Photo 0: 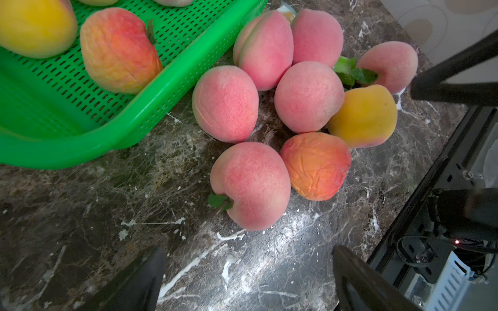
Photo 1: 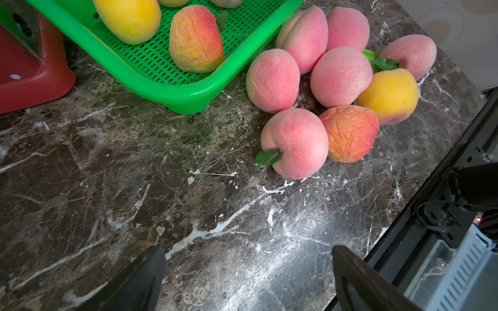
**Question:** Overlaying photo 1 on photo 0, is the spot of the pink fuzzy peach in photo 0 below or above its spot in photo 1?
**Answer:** Below

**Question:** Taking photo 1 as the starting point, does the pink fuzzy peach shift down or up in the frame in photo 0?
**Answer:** Down

